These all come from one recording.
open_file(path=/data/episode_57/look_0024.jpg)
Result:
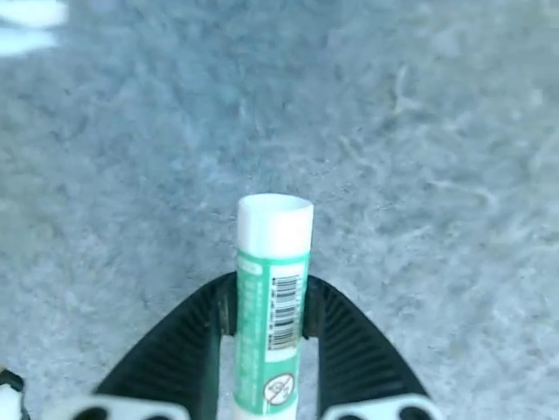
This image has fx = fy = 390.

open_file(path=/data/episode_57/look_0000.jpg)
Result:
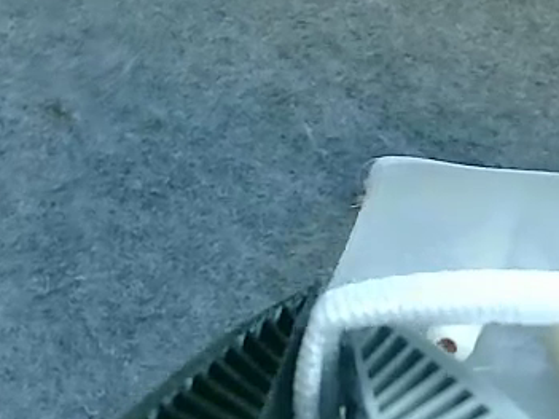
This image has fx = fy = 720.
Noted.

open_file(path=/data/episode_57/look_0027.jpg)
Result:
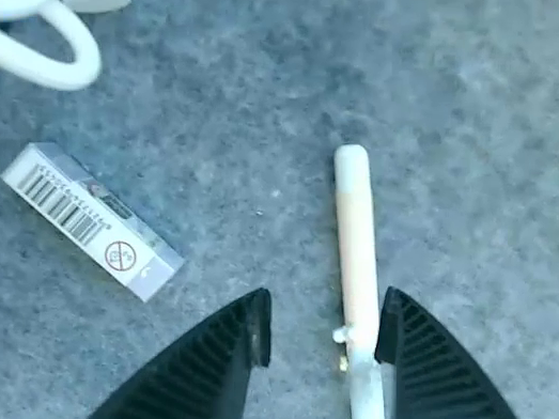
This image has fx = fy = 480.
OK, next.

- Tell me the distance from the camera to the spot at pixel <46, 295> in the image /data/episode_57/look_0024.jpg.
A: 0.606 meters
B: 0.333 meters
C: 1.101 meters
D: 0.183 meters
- D
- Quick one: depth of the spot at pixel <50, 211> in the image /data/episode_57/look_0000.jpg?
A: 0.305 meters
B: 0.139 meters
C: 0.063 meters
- A
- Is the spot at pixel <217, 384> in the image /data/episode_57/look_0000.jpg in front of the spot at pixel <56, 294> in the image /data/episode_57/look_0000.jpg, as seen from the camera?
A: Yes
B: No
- A
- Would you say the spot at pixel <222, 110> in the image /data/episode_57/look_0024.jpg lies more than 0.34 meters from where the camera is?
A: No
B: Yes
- A
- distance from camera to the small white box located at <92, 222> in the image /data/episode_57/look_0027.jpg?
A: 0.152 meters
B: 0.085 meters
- A
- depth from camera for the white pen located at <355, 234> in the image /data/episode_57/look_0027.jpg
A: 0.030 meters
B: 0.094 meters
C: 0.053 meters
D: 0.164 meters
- D
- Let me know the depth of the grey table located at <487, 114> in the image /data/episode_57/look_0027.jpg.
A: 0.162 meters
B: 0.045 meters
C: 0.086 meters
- A
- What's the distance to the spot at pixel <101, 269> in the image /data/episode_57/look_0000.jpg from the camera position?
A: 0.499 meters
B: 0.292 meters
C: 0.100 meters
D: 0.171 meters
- B
